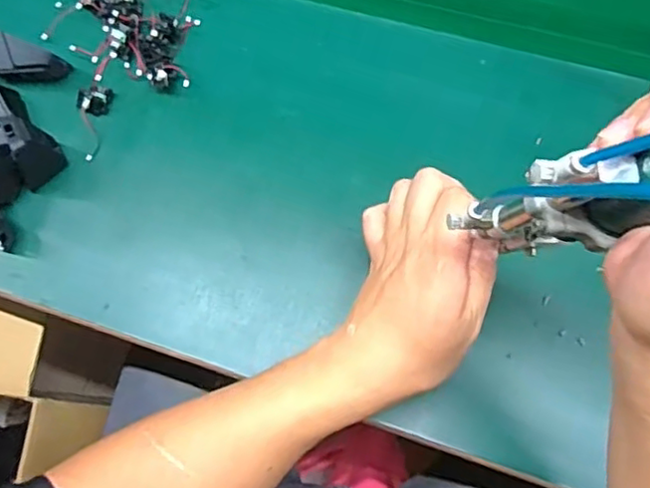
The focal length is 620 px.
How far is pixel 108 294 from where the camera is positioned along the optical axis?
52.2 centimetres

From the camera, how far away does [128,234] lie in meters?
0.53

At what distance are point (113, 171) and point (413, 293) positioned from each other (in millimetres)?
313

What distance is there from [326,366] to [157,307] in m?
0.19

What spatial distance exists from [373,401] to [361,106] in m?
0.28

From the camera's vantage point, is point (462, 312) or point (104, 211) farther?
point (104, 211)

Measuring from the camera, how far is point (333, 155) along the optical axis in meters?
0.55

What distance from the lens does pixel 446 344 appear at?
37.3cm

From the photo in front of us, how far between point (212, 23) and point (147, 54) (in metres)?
0.07

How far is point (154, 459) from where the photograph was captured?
376 mm

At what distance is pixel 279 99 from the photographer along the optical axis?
22.23 inches

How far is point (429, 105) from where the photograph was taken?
550 mm

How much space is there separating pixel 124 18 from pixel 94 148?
127 millimetres

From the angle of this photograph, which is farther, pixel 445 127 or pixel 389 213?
pixel 445 127

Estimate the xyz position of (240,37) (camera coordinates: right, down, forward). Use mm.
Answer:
(-82, -199, 582)

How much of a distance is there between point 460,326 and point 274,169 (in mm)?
241

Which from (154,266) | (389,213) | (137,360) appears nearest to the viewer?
(389,213)

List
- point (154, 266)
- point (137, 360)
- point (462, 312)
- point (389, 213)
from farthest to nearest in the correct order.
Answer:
point (137, 360) → point (154, 266) → point (389, 213) → point (462, 312)

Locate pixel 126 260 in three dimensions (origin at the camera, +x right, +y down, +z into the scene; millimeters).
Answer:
(-169, 13, 528)

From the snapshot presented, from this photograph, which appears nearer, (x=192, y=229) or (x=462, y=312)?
(x=462, y=312)

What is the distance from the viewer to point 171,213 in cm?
53.6

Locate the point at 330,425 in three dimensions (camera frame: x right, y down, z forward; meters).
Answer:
(0.003, 0.108, 0.385)

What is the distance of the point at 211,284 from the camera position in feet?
1.71
